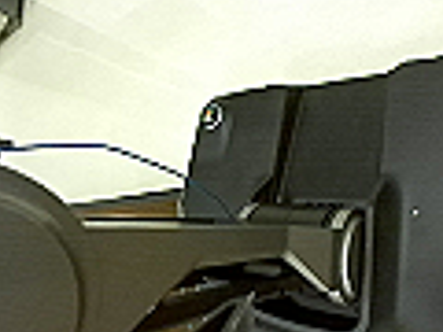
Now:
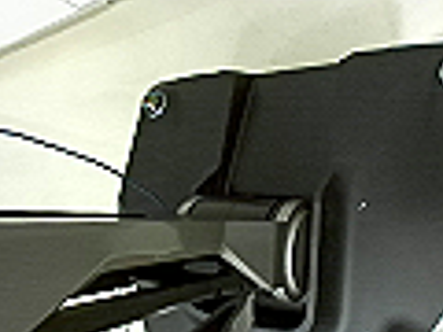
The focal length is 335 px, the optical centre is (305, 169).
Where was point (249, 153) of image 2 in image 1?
[301, 162]
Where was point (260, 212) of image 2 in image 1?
[316, 218]
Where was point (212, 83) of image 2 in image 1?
[263, 97]
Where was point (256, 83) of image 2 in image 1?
[306, 95]
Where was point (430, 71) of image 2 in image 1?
out of view
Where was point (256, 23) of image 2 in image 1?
[302, 37]
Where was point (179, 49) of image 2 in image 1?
[229, 65]
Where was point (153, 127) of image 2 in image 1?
[210, 137]
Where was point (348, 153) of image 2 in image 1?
[401, 161]
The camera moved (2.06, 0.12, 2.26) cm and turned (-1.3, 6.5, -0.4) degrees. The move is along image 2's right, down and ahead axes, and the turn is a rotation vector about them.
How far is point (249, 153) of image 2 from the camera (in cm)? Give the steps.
In image 1: (301, 162)
Lens distortion: small
Without the rotation = (301, 162) rotated by (1.3, -6.5, 0.4) degrees = (263, 154)
Parallax in x = 263 - 249 = 14 px
Pixels from centre = 263 - 305 = -42 px
Depth = (focal length * move right - pixels from centre * move ahead) / parallax = (335 * 2.06 - (-42) * 2.26) / 14 = (690.1 - (-94.92)) / 14 = 785.02 / 14 = 56.1 cm
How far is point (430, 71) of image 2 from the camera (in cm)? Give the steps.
In image 1: out of view, so can't triangulate
Depth: about 44.0 cm
